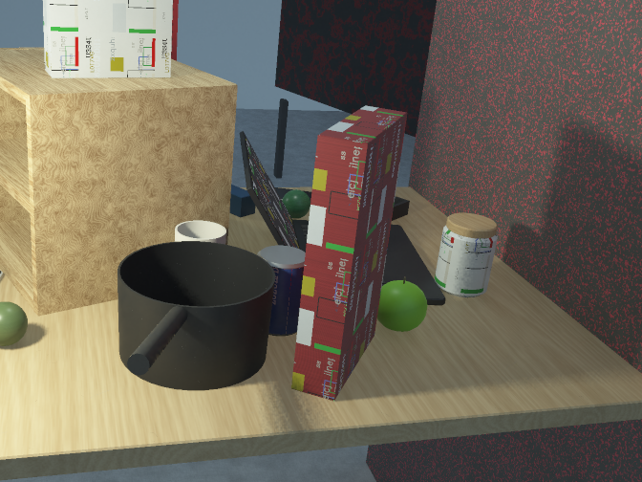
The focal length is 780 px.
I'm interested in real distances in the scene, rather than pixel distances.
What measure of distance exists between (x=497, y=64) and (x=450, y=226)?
14.59 inches

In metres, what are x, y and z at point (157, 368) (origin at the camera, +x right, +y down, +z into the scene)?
(-0.198, 0.154, 0.929)

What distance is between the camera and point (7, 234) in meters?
1.267

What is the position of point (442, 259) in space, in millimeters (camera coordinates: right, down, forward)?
(196, 30, 1266)

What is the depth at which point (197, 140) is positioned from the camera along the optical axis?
3.673 ft

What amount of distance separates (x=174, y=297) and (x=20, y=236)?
1.154 ft

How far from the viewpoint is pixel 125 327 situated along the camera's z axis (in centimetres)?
94.3

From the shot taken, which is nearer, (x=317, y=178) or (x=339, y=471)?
(x=317, y=178)

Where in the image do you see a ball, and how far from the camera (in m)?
(296, 203), 1.491 m

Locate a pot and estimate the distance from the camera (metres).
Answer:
(204,331), 0.905 metres

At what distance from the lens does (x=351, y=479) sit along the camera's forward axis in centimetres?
202.4

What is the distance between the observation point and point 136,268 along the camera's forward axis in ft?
3.360

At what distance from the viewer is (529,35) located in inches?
52.57

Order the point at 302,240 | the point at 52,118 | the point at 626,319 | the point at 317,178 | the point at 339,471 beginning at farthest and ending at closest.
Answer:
the point at 339,471 → the point at 302,240 → the point at 626,319 → the point at 52,118 → the point at 317,178

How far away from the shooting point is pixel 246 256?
106.0 centimetres

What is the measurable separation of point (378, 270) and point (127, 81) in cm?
43.9

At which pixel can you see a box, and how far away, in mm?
(346,247), 876 mm

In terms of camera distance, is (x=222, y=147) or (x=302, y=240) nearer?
(x=222, y=147)

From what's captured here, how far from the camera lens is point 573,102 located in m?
1.227

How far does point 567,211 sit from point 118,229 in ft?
2.279
